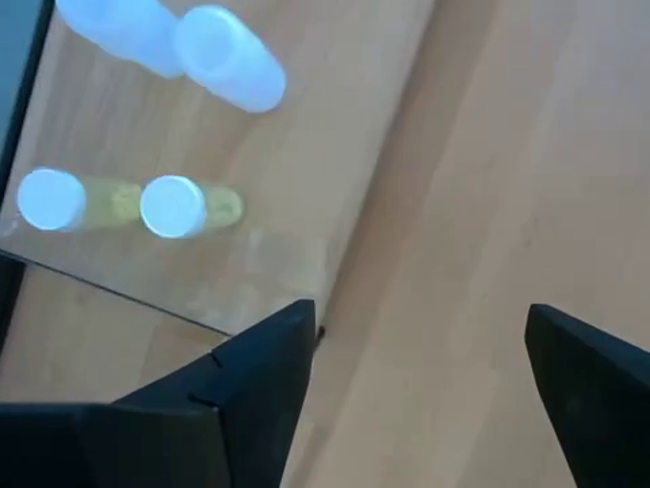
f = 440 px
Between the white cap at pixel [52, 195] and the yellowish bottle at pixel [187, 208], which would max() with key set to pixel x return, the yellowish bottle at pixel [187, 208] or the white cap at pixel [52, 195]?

the yellowish bottle

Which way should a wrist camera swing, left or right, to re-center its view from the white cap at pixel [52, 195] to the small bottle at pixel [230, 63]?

right

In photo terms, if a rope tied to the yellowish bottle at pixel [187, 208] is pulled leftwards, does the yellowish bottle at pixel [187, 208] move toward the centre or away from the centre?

away from the centre

